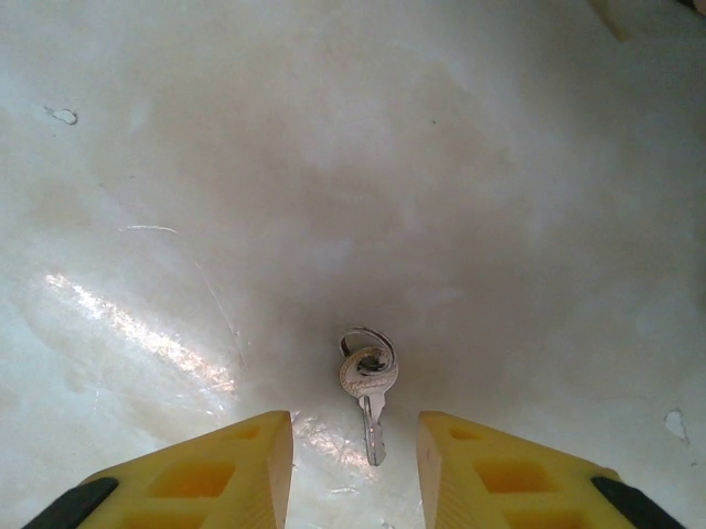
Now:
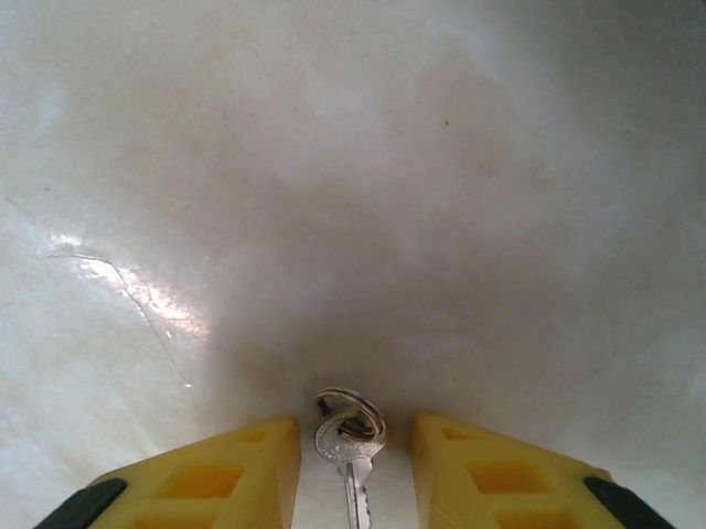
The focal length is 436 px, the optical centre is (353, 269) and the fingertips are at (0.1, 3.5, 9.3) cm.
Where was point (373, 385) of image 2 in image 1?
[385, 329]
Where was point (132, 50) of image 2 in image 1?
[201, 72]
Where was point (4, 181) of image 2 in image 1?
[100, 171]
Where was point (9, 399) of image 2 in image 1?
[89, 348]
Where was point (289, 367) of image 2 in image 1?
[317, 317]
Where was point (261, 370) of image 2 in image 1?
[295, 320]
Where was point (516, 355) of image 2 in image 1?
[497, 303]
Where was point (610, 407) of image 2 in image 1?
[574, 346]
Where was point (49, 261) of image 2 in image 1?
[129, 233]
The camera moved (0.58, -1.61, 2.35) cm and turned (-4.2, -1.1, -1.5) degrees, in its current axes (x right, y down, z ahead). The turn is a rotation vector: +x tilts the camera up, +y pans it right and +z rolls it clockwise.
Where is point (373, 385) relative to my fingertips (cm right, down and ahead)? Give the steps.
In image 1: (385, 329)
Lens distortion: small
Corrected for the turn = (385, 329) rotated by (4.2, 1.1, 1.5) degrees = (392, 298)
Disparity in y = 298 - 385 = -87 px
Pixels from centre = 298 - 269 = 29 px
Depth = (focal length * move down - pixels from centre * move ahead) / disparity = (436 * (-1.61) - 29 * 2.35) / (-87) = (-701.96 - 68.15) / (-87) = -770.11 / (-87) = 8.9 cm
Right of the camera = (x - centre x) * depth / focal length = (373 - 353) * 8.9 / 436 = 0.4 cm
Down from the camera = (y - centre y) * depth / focal length = (385 - 269) * 8.9 / 436 = 2.4 cm
From the fingertips = (right, down, depth) - fingertips = (0.4, 2.4, 8.9) - (0.1, 3.5, 9.3) = (0.3, -1.1, -0.4) cm
Between the fingers? maybe
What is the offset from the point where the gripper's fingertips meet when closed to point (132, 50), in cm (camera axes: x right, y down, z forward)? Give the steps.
In image 1: (201, 72)
Lens distortion: small
Corrected for the turn = (201, 72) rotated by (4.2, 1.1, 1.5) degrees = (211, 30)
Disparity in x = 211 - 132 = 79 px
Pixels from centre = 211 - 353 = -142 px
Depth = (focal length * move right - pixels from centre * move ahead) / disparity = (436 * 0.58 - (-142) * 2.35) / 79 = (252.88 - (-333.7)) / 79 = 586.58 / 79 = 7.4 cm
Right of the camera = (x - centre x) * depth / focal length = (132 - 353) * 7.4 / 436 = -3.8 cm
Down from the camera = (y - centre y) * depth / focal length = (50 - 269) * 7.4 / 436 = -3.7 cm
From the fingertips = (right, down, depth) - fingertips = (-3.8, -3.7, 7.4) - (0.1, 3.5, 9.3) = (-3.9, -7.2, -1.9) cm
Between the fingers? no
